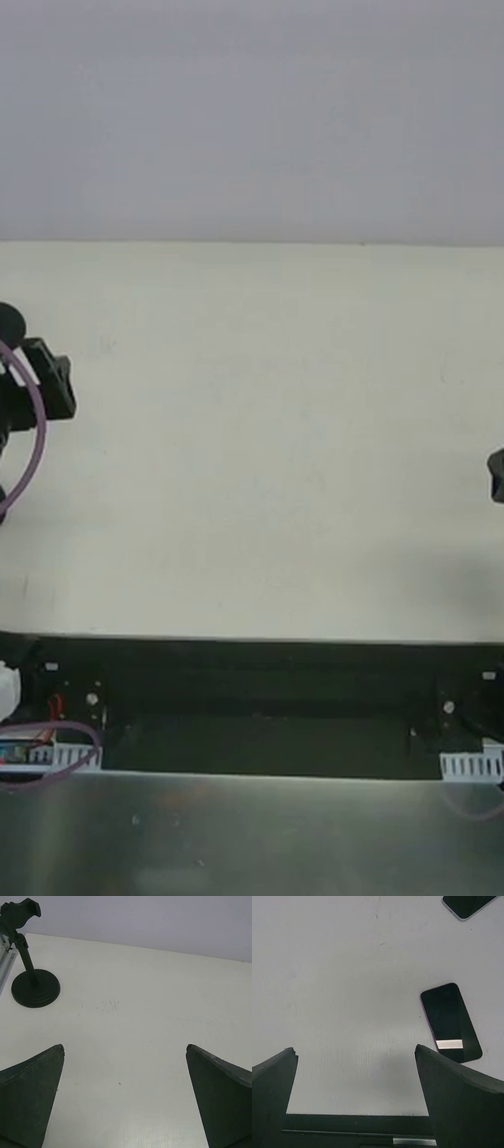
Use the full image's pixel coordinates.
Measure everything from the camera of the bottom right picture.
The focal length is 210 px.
Q: Would the phone seen at column 450, row 1022 remain out ahead of the end effector after it moves 10 inches forward? Answer yes or no.
A: No.
Q: L/R offset to the phone seen at column 450, row 1022 from the tips in inches?
A: 6.8 inches to the right.
